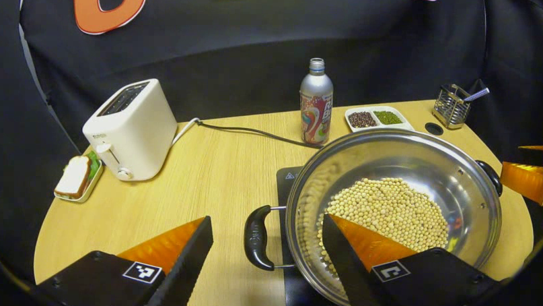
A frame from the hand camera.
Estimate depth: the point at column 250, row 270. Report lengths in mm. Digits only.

261

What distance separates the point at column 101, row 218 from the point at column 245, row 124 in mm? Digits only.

415

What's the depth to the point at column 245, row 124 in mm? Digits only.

514

